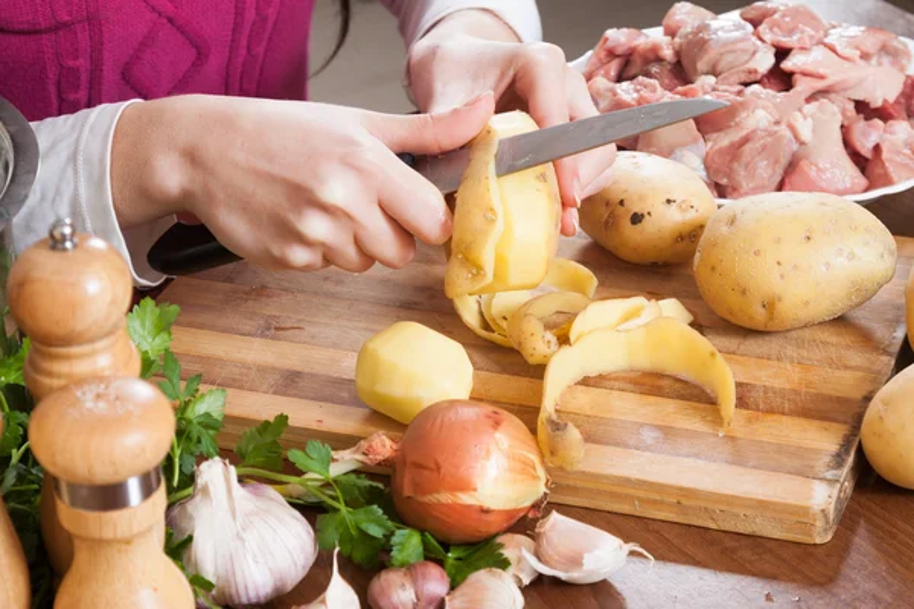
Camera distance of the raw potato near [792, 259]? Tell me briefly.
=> The raw potato near [792, 259] appears at a camera distance of 35.2 inches.
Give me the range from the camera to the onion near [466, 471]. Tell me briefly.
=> Along the camera's viewing axis, the onion near [466, 471] is 28.9 inches out.
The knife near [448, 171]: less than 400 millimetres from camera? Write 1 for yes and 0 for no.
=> 0
